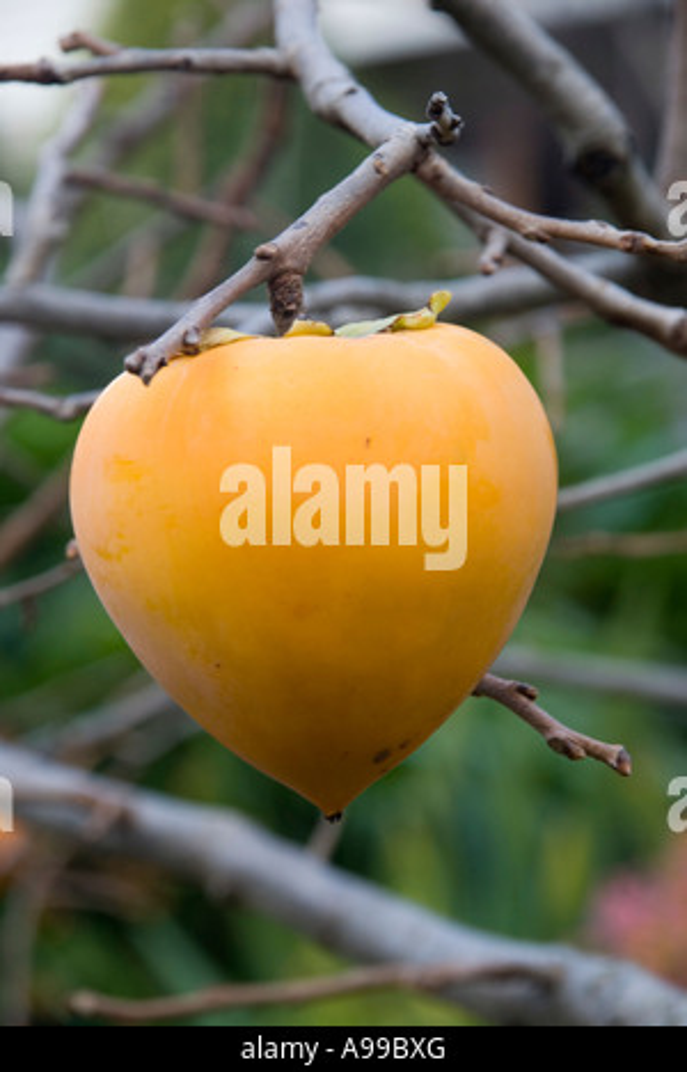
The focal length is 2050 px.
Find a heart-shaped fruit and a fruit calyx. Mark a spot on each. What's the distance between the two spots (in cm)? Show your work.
Heart-shaped fruit: at (319, 537), depth ≈ 29.0 cm
Fruit calyx: at (328, 330), depth ≈ 31.6 cm
Offset in the image plane ≈ 3.2 cm
Depth offset = 31.6 - 29.0 = 2.6 cm
Straight-line distance = sqrt(offset in the image plane^2 + depth offset^2) = sqrt(3.2^2 + 2.6^2) = 4.1 cm
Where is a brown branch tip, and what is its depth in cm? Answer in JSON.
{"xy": [553, 727], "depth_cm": 30.9}
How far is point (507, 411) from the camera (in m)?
0.303
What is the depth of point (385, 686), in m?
0.302
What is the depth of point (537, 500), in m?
0.307
